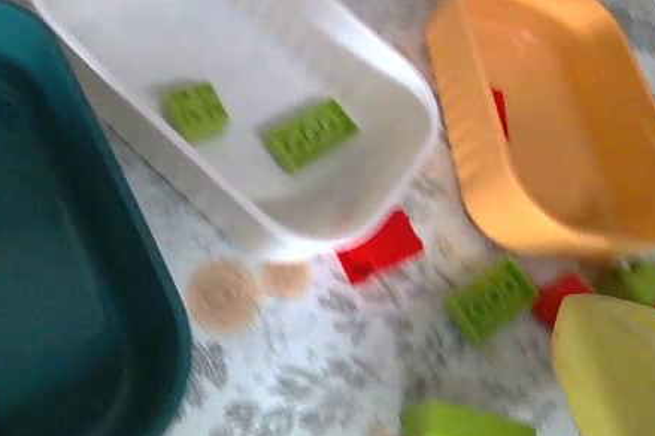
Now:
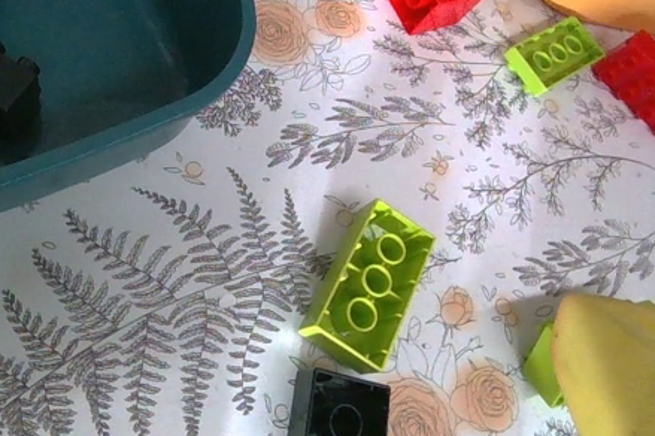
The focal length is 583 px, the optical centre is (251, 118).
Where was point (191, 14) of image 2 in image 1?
[140, 313]
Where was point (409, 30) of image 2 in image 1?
[353, 281]
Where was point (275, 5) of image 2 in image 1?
[226, 268]
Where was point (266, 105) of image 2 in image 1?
[212, 383]
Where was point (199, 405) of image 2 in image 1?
out of view
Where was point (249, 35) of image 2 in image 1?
[184, 374]
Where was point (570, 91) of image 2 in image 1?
[508, 332]
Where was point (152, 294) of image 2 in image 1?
out of view
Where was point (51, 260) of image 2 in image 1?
out of view
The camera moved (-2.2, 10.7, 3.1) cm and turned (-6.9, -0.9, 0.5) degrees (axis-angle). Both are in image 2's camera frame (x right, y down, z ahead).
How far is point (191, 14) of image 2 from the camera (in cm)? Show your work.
Match in image 1: (140, 313)
Lens distortion: small
Corrected for the turn = (140, 313) rotated by (6.9, 0.9, -0.5) degrees = (154, 238)
Disparity in y = 238 - 14 = 224 px
Pixels from centre = 238 - 118 = 120 px
Depth = (focal length * move down - pixels from centre * move ahead) / disparity = (583 * 10.7 - 120 * 3.1) / 224 = (6238.1 - 372) / 224 = 5866.1 / 224 = 26.2 cm
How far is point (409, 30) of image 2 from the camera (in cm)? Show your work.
Match in image 1: (353, 281)
Lens distortion: small
Corrected for the turn = (353, 281) rotated by (6.9, 0.9, -0.5) degrees = (361, 207)
Disparity in y = 207 - 30 = 177 px
Pixels from centre = 207 - 118 = 89 px
Depth = (focal length * move down - pixels from centre * move ahead) / disparity = (583 * 10.7 - 89 * 3.1) / 177 = (6238.1 - 275.9) / 177 = 5962.2 / 177 = 33.7 cm
